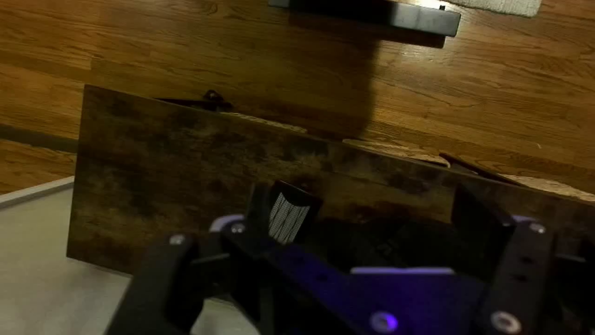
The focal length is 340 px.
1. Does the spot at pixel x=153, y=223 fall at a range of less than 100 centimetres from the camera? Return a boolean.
true
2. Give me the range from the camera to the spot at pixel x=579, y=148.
127.4 centimetres
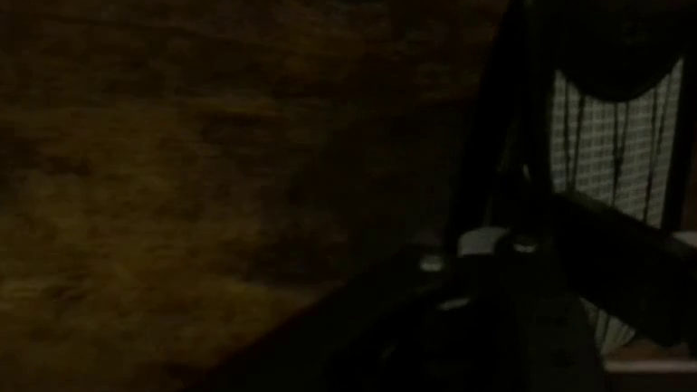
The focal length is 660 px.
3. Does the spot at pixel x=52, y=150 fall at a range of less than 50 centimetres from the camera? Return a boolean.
true
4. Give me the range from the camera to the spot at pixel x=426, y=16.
23.0 centimetres
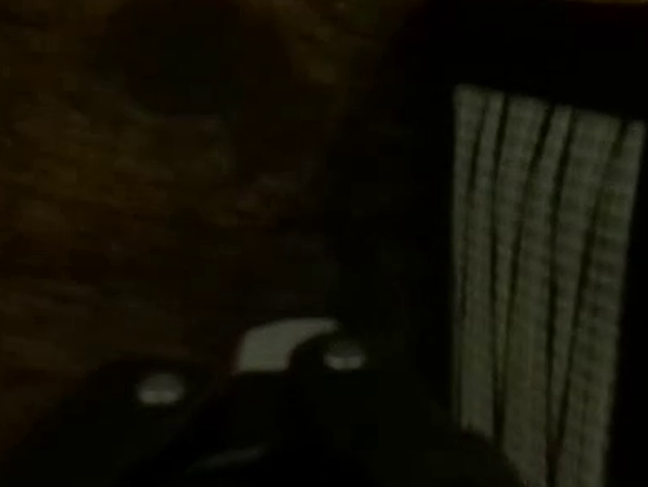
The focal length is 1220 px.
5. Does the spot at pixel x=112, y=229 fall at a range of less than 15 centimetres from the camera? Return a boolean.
false
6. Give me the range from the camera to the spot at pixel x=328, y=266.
24.0 centimetres
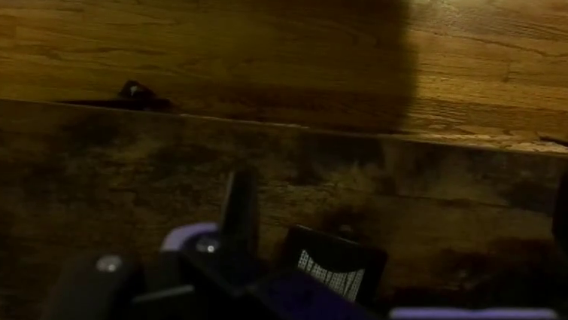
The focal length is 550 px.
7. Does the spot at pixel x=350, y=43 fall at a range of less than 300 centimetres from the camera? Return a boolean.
true
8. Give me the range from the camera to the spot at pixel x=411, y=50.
122.1 centimetres
